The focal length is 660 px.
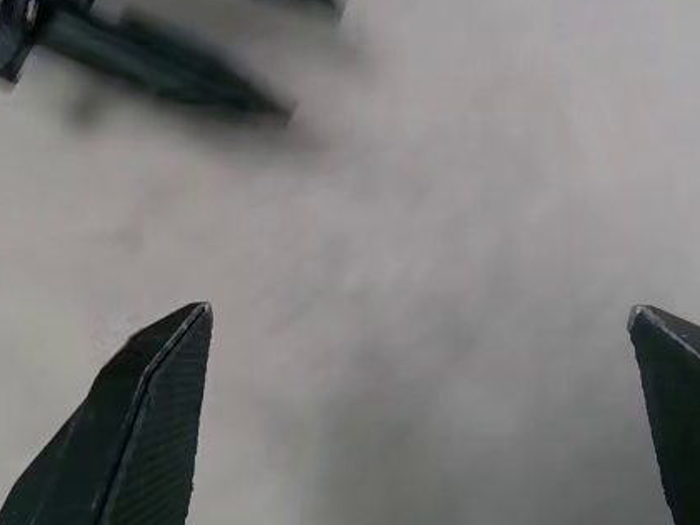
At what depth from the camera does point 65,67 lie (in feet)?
0.694

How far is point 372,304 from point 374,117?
0.065 metres

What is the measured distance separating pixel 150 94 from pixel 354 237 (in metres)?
0.072

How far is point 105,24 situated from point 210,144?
4.5 cm

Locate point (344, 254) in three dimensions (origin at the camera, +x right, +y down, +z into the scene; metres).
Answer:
(-0.002, -0.003, 0.190)

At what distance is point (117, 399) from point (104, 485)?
0.039 feet

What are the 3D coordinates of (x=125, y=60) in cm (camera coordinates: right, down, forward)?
(-6.3, -5.7, 18.1)

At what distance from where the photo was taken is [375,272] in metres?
0.188

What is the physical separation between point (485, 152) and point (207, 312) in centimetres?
12.9

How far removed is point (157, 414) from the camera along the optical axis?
0.255ft

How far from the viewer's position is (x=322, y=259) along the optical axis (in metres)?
0.189

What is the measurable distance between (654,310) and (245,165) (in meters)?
0.132

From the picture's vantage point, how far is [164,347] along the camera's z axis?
0.282 ft

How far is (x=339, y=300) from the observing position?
0.183m

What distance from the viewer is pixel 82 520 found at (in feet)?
0.205

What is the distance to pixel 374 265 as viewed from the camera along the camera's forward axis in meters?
0.189

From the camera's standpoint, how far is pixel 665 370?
93 millimetres

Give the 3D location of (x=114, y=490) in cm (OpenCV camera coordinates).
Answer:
(-2.3, 2.3, 6.6)
